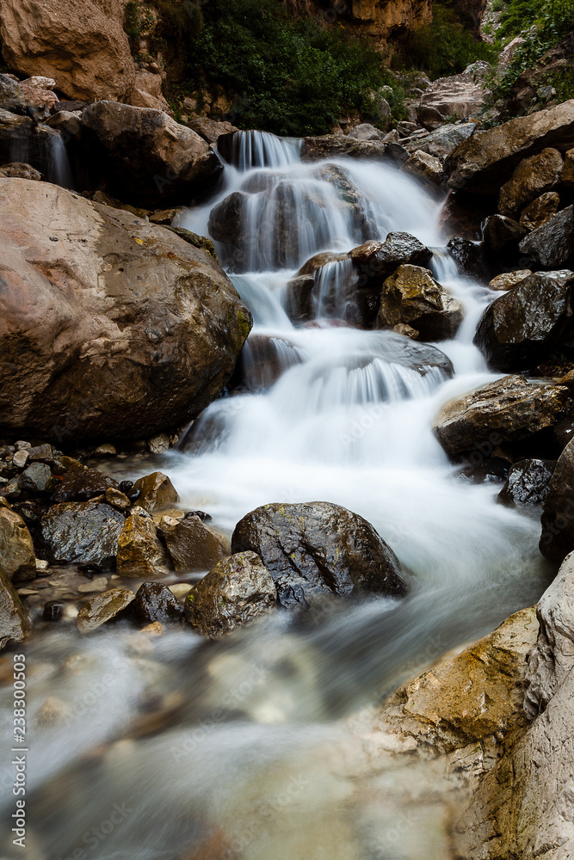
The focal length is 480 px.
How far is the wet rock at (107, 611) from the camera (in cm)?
288.9
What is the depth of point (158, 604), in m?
2.922
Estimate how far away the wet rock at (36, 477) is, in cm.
409.8
